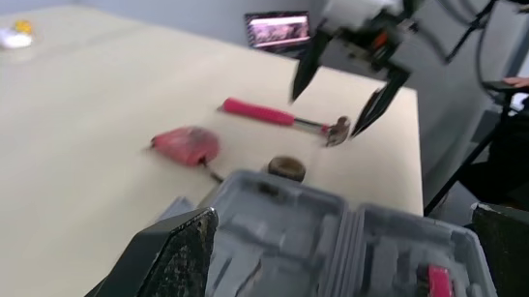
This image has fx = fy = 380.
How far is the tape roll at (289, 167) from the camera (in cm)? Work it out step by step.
Physical size ≈ 3.9 cm
Opposite edges: (269, 162), (305, 172)
Size in pixels = √((305 - 269)² + (172 - 162)²) = 37 px
Depth = focal length × physical size / size in pixels = 380 × 3.9 / 37 = 40.1 cm
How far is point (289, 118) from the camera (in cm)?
50.8
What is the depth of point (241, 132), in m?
0.467
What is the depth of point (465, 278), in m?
0.302
